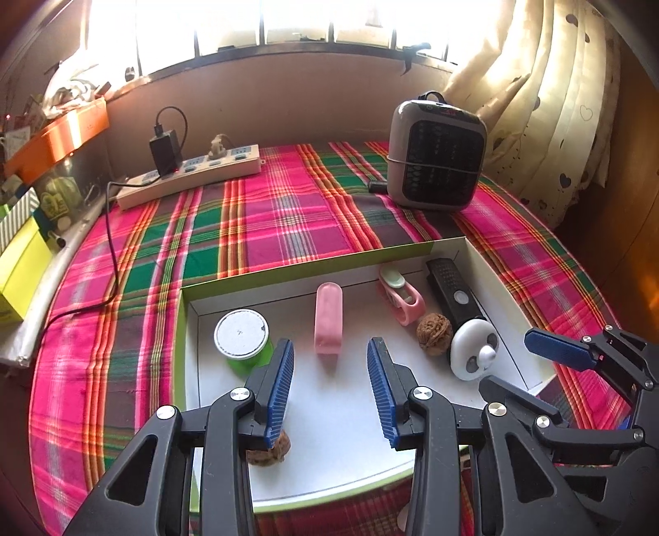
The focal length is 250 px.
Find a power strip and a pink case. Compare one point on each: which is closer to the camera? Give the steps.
Power strip: at (193, 177), depth: about 32.0 cm
Pink case: at (328, 317), depth: about 16.1 cm
Depths: 16.1 < 32.0
Closer to the camera: pink case
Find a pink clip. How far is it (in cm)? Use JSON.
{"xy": [401, 295], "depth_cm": 18.2}
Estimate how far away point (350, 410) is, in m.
0.14
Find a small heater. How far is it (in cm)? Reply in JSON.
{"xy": [436, 165], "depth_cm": 24.1}
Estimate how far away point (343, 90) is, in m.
0.42
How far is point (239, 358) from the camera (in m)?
0.13
